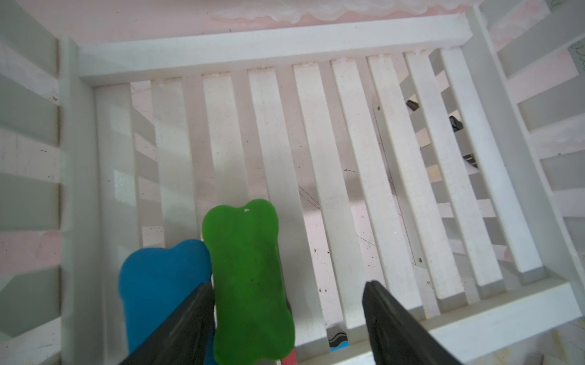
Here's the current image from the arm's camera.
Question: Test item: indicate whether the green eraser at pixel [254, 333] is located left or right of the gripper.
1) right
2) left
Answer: 2)

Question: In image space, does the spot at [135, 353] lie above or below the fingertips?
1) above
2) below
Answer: 2)

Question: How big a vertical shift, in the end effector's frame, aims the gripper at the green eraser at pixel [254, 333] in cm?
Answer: 1.5 centimetres down

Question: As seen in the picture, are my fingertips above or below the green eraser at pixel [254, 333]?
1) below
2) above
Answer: 2)

